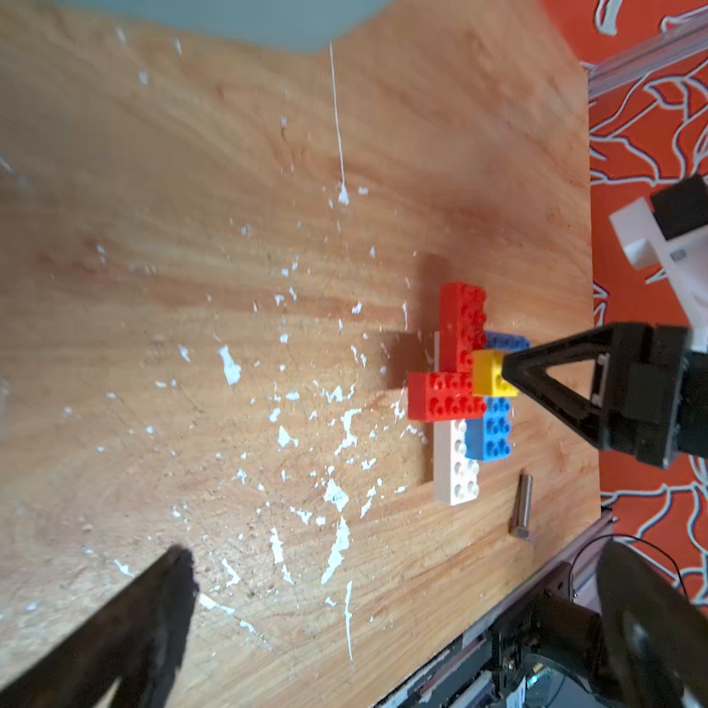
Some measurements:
In this image, the white lego brick near (455, 470) sits on the gripper's right.
In this image, the blue brick near (487, 431) sits on the gripper's right.
In this image, the yellow square sits on the gripper's right.
Along the camera's viewing axis, the blue brick near (487, 431) is 32 cm out.
